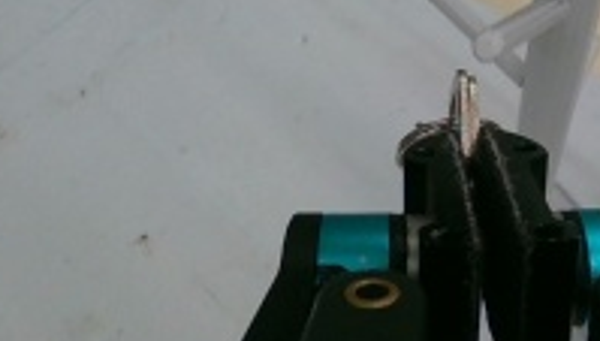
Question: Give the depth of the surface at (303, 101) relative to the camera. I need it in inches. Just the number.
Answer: 15.8

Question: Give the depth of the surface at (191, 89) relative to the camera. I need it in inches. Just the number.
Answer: 16.7

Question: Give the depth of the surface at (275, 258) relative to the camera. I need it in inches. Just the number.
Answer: 14.2

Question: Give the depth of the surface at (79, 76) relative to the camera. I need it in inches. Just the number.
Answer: 17.6

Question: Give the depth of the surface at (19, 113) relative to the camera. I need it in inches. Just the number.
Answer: 17.5

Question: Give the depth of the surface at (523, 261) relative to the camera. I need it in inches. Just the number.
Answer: 3.0

